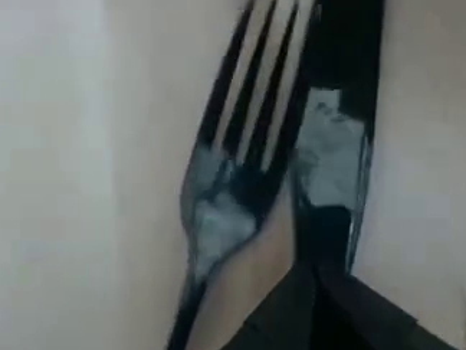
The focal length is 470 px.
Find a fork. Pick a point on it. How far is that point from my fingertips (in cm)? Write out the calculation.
Where the fingertips would meet: at (314, 284), depth ≈ 10.9 cm
Fork: at (233, 179), depth ≈ 11.9 cm
Forward = object depth - fingertip depth = 11.9 - 10.9 = 1.0 cm
Right of the fingertips ≈ -2.0 cm
Down from the fingertips ≈ -2.5 cm
Straight-line distance = sqrt(forward^2 + right^2 + down^2) = sqrt(1.0^2 + (-2.0)^2 + (-2.5)^2) = 3.4 cm
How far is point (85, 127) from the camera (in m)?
0.121
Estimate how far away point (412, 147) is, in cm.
12.1
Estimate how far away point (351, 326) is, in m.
0.075
